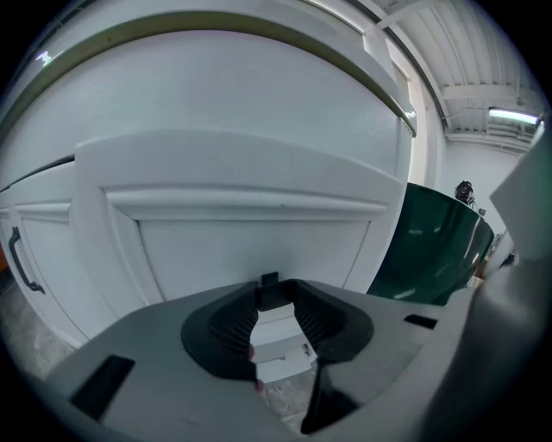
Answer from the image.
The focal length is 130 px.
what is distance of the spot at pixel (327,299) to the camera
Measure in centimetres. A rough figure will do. 7
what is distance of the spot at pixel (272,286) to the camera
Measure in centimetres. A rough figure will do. 9
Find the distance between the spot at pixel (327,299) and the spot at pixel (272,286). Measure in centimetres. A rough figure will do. 4
